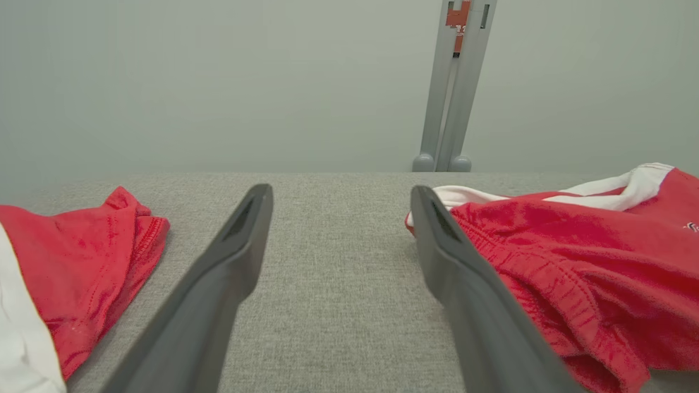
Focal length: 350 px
**Question:** Of the two, the garment at (x=592, y=266) and the grey metal post at (x=462, y=75), which is closest to the camera?
**Answer:** the garment

**Question:** How much further from the lens than the surface at (x=420, y=317) is the surface at (x=451, y=19) (mm)?
**Answer:** about 328 millimetres

**Question:** How much farther into the scene does the surface at (x=414, y=3) lie than the surface at (x=74, y=370) (mm)?
**Answer:** about 355 millimetres

**Question:** What distance is the surface at (x=595, y=264) from the camera at (mm)?
**Answer:** about 166 millimetres

